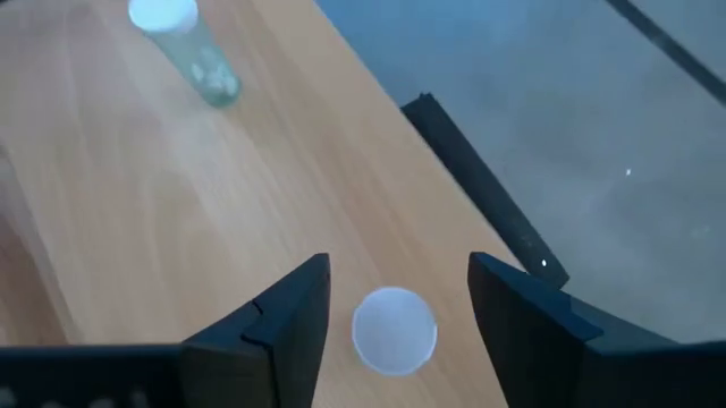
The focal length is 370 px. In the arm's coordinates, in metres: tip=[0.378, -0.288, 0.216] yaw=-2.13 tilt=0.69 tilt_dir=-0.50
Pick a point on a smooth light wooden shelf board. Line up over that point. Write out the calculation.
Smooth light wooden shelf board: pixel (136, 215)
Going straight down, the gripper lands at: (400, 292)
Error right in the picture ≈ -0.137 m
Error up in the picture ≈ 0.039 m
Picture right, in the arm's axes = (cos(yaw), sin(yaw)) = (cos(-2.13), sin(-2.13)) = (-0.531, -0.848)
Picture up, in the arm's axes = (-sin(yaw), cos(yaw)) = (0.848, -0.531)
Move = error right × picture right + error up × picture up = -0.137 × (-0.531, -0.848) + 0.039 × (0.848, -0.531) = (0.106, 0.095) m
New position = tip + move = (0.378, -0.288) + (0.106, 0.095) = (0.484, -0.193) m
Distance to move = √(0.106² + 0.095²) = 0.142 m
Lined up before the move (within 0.02 m)? 0.142 ≥ 0.02, so no
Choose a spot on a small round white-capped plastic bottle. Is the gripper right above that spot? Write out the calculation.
Small round white-capped plastic bottle: pixel (393, 329)
Going straight down, the gripper lands at: (400, 292)
Error right in the picture ≈ -0.003 m
Error up in the picture ≈ -0.017 m
Picture right, in the arm's axes = (cos(yaw), sin(yaw)) = (cos(-2.13), sin(-2.13)) = (-0.531, -0.848)
Picture up, in the arm's axes = (-sin(yaw), cos(yaw)) = (0.848, -0.531)
Move = error right × picture right + error up × picture up = -0.003 × (-0.531, -0.848) + (-0.017) × (0.848, -0.531) = (-0.013, 0.012) m
New position = tip + move = (0.378, -0.288) + (-0.013, 0.012) = (0.365, -0.276) m
Distance to move = √((-0.013)² + 0.012²) = 0.018 m
Lined up (within 0.02 m)? 0.018 < 0.02, so yes
